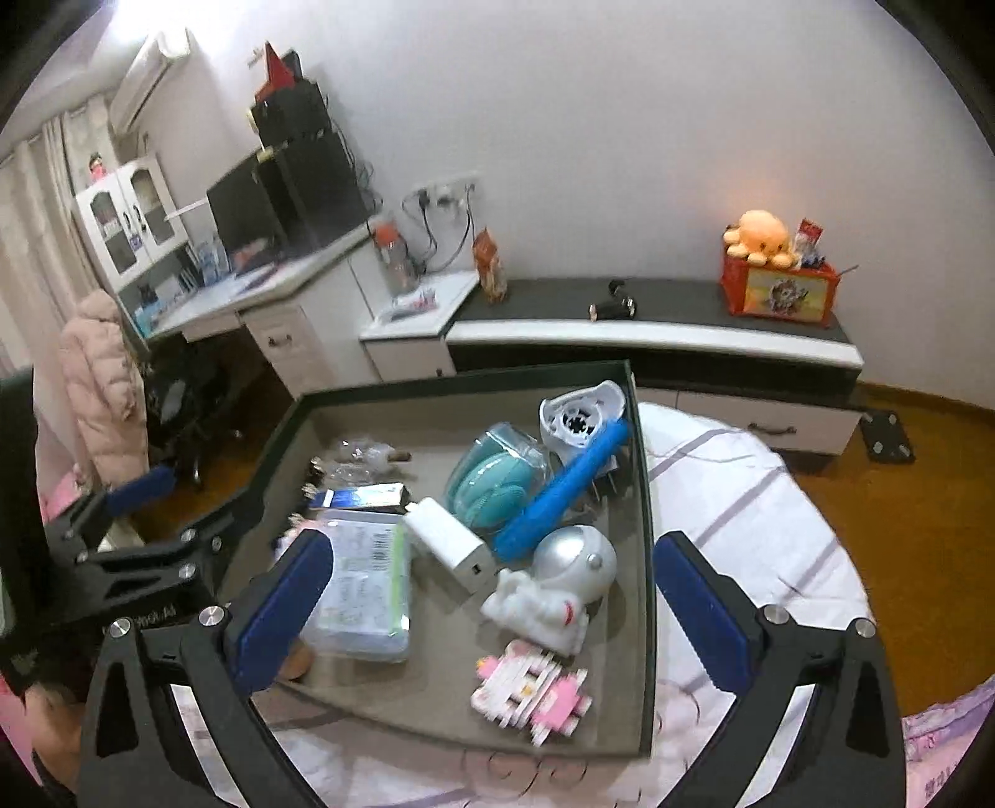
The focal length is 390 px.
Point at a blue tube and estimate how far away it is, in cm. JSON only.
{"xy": [560, 491], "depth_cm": 20.7}
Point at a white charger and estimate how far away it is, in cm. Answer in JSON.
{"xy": [445, 544], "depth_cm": 19.7}
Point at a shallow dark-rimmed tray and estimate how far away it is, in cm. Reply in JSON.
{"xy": [644, 498], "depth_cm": 17.9}
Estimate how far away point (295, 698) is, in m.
0.18
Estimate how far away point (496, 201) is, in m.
1.06
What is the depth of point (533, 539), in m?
0.20
